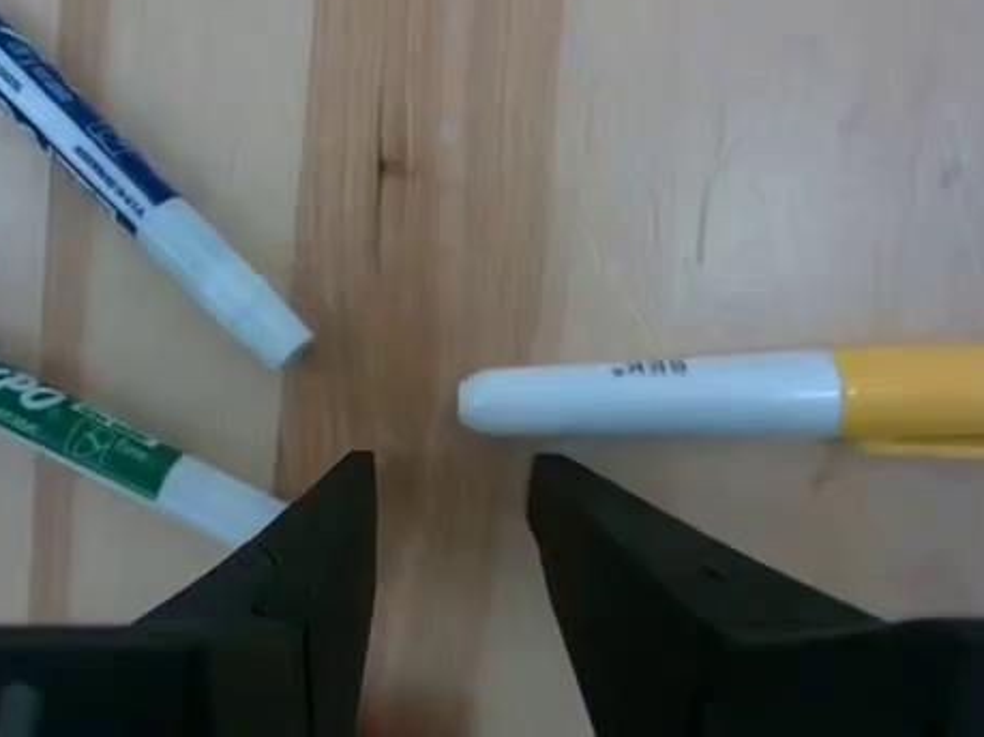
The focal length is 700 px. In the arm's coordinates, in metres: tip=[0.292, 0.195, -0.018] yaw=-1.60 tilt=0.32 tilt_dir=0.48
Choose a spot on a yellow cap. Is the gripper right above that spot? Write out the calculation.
Yellow cap: pixel (957, 395)
Going straight down, the gripper lands at: (457, 472)
Error right in the image ≈ 0.064 m
Error up in the image ≈ 0.016 m
Image right, in the arm's axes = (cos(yaw), sin(yaw)) = (cos(-1.60), sin(-1.60)) = (-0.029, -1.000)
Image up, in the arm's axes = (-sin(yaw), cos(yaw)) = (1.000, -0.029)
Move = error right × image right + error up × image up = 0.064 × (-0.029, -1.000) + 0.016 × (1.000, -0.029) = (0.014, -0.064) m
New position = tip + move = (0.292, 0.195) + (0.014, -0.064) = (0.306, 0.131) m
Length of the move = √(0.014² + (-0.064)²) = 0.066 m
Lined up (within 0.02 m)? 0.066 ≥ 0.02, so no
